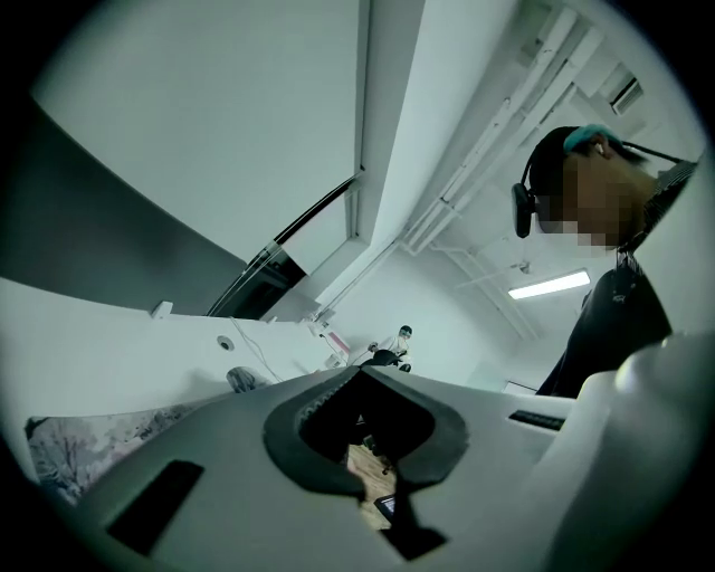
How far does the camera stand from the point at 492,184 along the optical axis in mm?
1646

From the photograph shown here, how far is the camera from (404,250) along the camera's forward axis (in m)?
3.123

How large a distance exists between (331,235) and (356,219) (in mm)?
266

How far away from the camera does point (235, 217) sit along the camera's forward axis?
494mm

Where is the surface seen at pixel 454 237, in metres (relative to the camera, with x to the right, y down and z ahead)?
(1.877, -0.952, 2.930)

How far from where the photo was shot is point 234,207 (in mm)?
462

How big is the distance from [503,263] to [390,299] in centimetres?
213.1

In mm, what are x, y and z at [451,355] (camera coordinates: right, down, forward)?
(1789, 1295, 2808)

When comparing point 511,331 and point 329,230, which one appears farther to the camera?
point 511,331

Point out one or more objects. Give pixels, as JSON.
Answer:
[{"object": "flat mat", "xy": [67, 447]}]

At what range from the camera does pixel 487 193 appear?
1797 millimetres

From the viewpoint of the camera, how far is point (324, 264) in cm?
163.1

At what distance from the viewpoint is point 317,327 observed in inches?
74.99

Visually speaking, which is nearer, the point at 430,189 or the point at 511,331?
the point at 430,189

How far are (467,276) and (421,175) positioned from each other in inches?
101.75

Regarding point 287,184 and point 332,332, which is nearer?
point 287,184

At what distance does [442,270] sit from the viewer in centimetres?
308.4

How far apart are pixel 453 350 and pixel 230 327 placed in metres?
3.388
